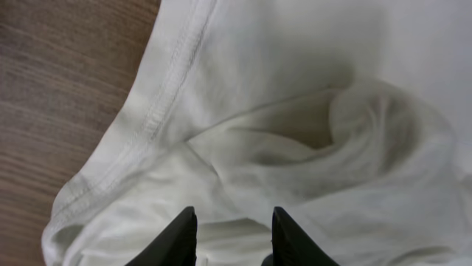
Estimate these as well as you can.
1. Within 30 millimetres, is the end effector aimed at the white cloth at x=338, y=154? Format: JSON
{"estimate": false}
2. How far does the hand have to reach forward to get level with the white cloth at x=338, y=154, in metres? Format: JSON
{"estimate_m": 0.048}
